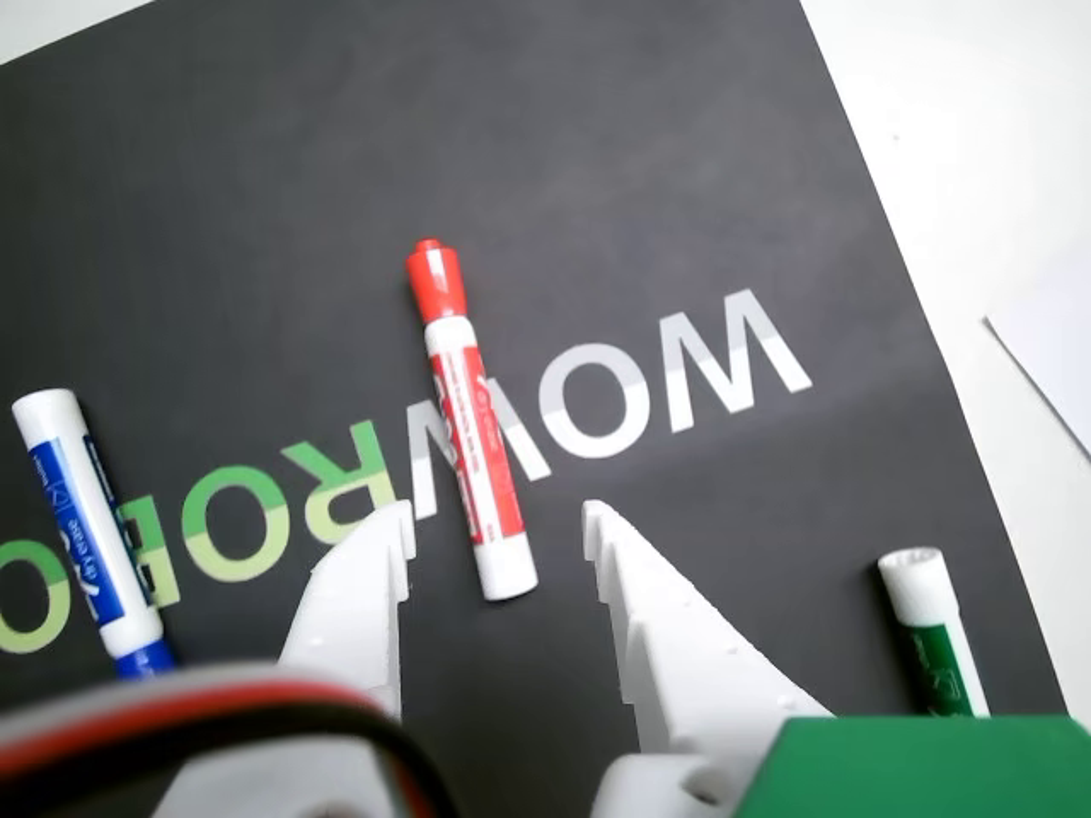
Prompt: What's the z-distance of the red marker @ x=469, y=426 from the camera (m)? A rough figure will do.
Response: ~0.16 m.

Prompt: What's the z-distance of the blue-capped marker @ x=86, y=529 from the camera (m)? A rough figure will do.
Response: ~0.16 m.

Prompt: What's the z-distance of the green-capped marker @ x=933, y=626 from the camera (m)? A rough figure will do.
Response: ~0.15 m.

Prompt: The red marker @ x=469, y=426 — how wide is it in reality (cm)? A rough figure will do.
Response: ~2 cm.

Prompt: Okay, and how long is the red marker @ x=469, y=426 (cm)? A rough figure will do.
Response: ~15 cm.

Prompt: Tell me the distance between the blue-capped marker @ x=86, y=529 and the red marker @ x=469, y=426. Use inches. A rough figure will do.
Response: ~6 in.

